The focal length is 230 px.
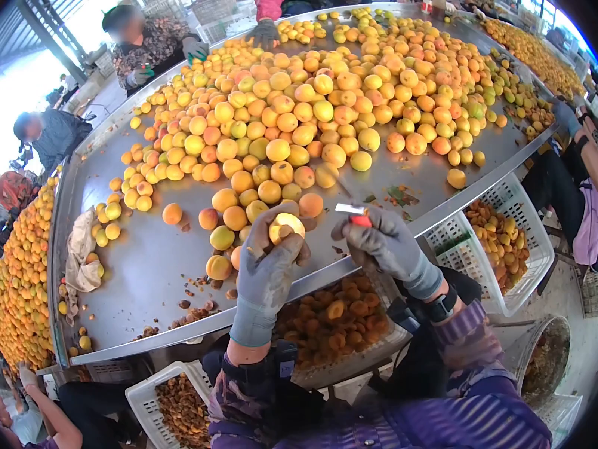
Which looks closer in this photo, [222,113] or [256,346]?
[256,346]

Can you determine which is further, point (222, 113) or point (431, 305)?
point (222, 113)

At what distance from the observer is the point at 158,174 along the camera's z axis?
1.645 feet

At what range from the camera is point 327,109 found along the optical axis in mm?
427

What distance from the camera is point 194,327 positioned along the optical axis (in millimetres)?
336

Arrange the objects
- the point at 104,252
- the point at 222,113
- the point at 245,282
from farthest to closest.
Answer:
the point at 104,252 → the point at 222,113 → the point at 245,282

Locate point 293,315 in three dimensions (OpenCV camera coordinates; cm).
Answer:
(-1.5, 27.9, 67.0)

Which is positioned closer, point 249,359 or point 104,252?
point 249,359

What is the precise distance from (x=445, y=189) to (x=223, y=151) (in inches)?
18.83

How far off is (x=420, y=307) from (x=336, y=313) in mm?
229

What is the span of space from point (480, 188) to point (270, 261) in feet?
1.330

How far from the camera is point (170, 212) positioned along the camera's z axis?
0.450 metres

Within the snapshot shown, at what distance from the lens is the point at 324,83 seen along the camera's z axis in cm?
41.0

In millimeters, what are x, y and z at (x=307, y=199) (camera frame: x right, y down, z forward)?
(15, -43, 399)

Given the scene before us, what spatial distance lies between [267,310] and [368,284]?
1.541 feet

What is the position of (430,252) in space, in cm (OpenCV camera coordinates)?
(47.3, 9.6, 72.2)

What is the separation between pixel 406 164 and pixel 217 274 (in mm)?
433

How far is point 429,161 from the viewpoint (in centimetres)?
43.0

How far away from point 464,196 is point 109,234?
84.1 centimetres

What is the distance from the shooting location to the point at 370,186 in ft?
1.472

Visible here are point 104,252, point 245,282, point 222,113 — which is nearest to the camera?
point 245,282

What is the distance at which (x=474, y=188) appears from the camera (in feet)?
1.112

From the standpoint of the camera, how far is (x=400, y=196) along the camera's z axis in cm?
41.7
